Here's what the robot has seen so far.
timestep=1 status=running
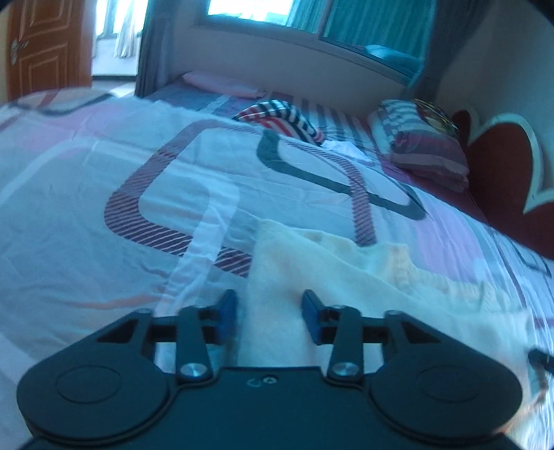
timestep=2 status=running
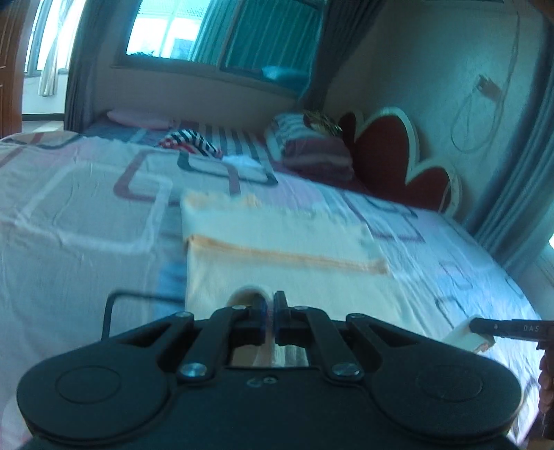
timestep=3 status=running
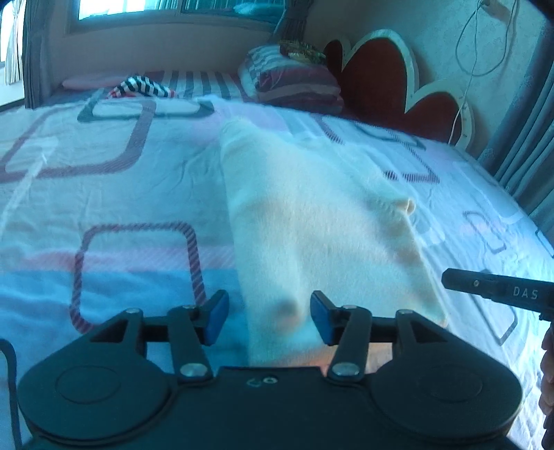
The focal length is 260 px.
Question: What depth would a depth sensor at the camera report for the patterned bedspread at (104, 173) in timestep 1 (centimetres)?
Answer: 22.0

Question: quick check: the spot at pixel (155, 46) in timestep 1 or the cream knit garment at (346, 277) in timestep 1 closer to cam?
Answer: cream knit garment at (346, 277) in timestep 1

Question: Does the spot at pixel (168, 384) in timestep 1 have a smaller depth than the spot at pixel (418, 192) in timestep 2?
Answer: yes

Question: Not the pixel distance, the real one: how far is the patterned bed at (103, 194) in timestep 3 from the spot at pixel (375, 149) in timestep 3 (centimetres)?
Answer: 47.7

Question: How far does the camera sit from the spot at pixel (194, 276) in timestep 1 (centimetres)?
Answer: 17.6

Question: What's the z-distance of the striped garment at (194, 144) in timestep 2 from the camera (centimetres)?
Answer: 103.5

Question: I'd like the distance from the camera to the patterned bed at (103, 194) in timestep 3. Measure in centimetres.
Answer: 22.6

